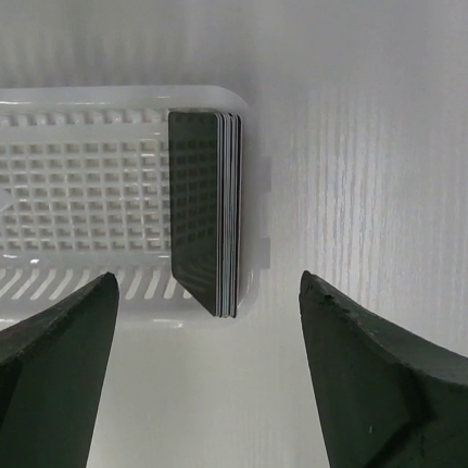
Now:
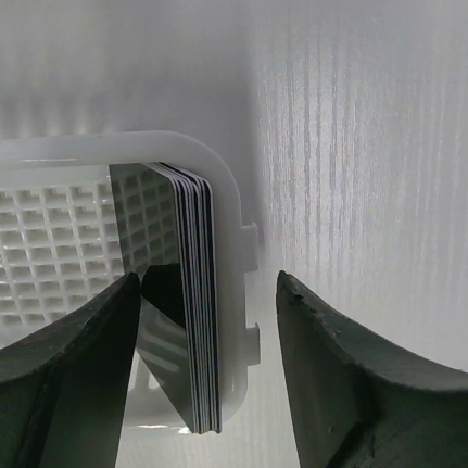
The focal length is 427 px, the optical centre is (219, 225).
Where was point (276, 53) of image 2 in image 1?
[293, 51]
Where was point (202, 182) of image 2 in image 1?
[236, 118]
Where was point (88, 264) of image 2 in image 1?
[145, 203]
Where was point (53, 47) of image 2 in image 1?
[140, 41]
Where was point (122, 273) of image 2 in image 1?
[170, 211]
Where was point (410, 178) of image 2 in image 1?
[394, 149]
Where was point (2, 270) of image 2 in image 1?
[82, 203]
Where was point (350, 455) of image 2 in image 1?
on the gripper
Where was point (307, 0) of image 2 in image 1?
[316, 15]
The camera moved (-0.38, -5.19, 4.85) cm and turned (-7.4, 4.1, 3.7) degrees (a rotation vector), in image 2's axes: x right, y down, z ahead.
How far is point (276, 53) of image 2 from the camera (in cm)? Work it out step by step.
Match in image 1: (293, 51)
Lens distortion: small
With the camera's turn undone = (293, 51) rotated by (7.4, -4.1, -3.7) degrees = (252, -19)
Parallax in y = -19 - 53 = -72 px
Pixels from centre = -19 - 225 = -244 px
Depth = (focal length · move down - pixels from centre · move ahead) / parallax = (427 · (-5.19) - (-244) · 4.85) / (-72) = (-2216.13 - (-1183.4)) / (-72) = -1032.73 / (-72) = 14.3 cm
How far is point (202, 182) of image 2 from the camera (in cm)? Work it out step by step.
Match in image 1: (236, 118)
Lens distortion: small
With the camera's turn undone = (236, 118) rotated by (7.4, -4.1, -3.7) degrees = (196, 57)
Parallax in y = 57 - 182 = -125 px
Pixels from centre = 57 - 225 = -168 px
Depth = (focal length · move down - pixels from centre · move ahead) / parallax = (427 · (-5.19) - (-168) · 4.85) / (-125) = (-2216.13 - (-814.8)) / (-125) = -1401.33 / (-125) = 11.2 cm
